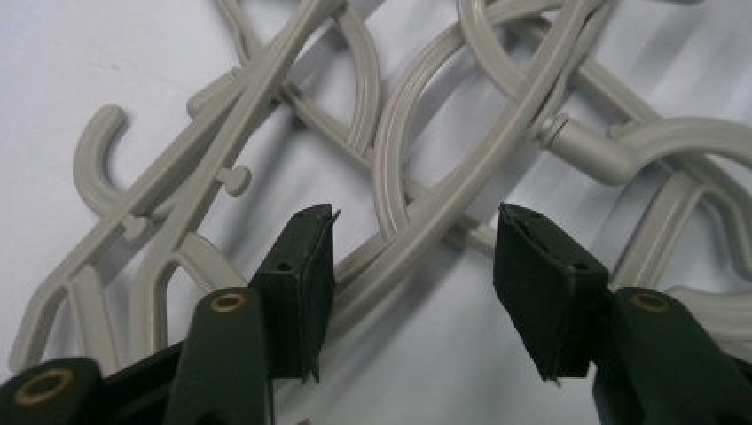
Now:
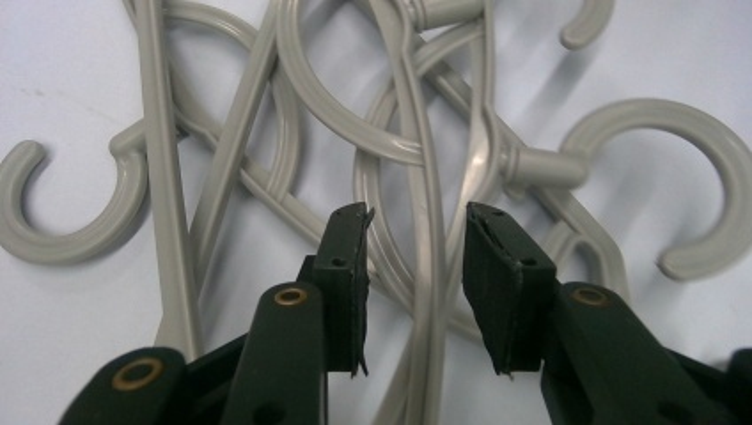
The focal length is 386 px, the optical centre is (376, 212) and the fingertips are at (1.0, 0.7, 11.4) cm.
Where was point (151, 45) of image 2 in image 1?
[226, 8]
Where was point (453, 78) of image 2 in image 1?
[547, 27]
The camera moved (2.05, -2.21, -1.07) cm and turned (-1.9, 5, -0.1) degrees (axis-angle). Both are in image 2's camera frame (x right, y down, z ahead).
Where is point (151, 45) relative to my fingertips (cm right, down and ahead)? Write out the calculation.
In image 1: (226, 8)
Lens distortion: small
Without the rotation = (226, 8) rotated by (1.9, -5, 0.1) degrees = (183, -18)
Shift in y = -18 − 45 = -63 px
Pixels from centre = -18 − 212 = -230 px
Depth = (focal length × move down − pixels from centre × move ahead) ÷ shift = (386 × (-2.21) − (-230) × (-1.07)) ÷ (-63) = (-853.06 − 246.1) ÷ (-63) = -1099.16 ÷ (-63) = 17.4 cm
Right of the camera ≈ -10.2 cm
Down from the camera ≈ -7.7 cm
Offset = (right, down, depth) − fingertips = (-10.2, -7.7, 17.4) − (1.0, 0.7, 11.4) = (-11.2, -8.4, 6.0) cm
Between the fingers? no
